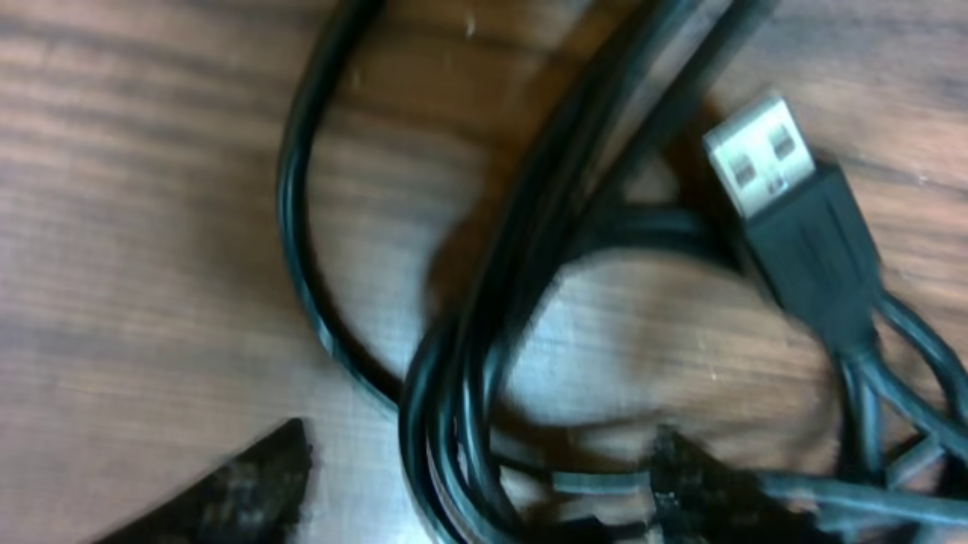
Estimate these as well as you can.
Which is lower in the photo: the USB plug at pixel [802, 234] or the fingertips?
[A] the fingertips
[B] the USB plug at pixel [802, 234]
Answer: A
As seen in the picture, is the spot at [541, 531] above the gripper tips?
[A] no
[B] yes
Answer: A
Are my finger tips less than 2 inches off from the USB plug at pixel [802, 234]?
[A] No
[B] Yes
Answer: A
